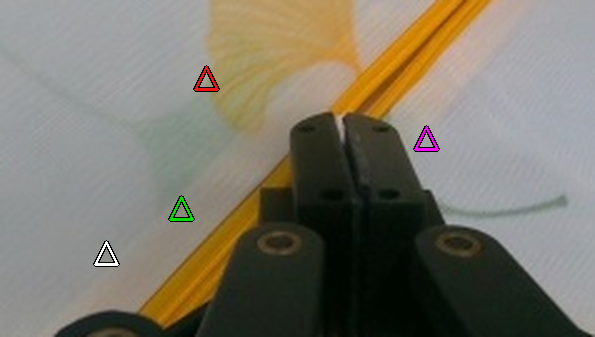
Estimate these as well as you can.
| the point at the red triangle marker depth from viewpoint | 11.3 cm |
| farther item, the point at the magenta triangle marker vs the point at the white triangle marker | the point at the magenta triangle marker |
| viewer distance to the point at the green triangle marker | 10.4 cm |
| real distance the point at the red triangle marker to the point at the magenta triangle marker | 5.2 cm |
